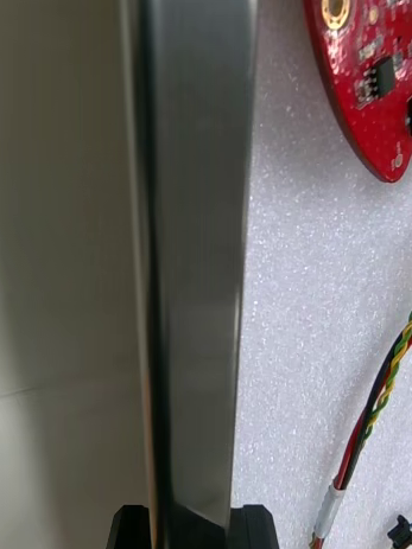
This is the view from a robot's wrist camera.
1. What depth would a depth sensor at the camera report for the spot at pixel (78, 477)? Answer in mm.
about 124 mm
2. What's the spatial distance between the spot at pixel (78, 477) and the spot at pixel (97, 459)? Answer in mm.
about 7 mm
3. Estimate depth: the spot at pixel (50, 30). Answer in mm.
about 80 mm
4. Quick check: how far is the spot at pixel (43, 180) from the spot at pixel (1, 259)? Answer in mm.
about 17 mm
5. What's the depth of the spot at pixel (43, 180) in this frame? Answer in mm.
about 90 mm
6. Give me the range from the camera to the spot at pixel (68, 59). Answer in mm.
about 84 mm
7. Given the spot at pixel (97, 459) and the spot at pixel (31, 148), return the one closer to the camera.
the spot at pixel (31, 148)
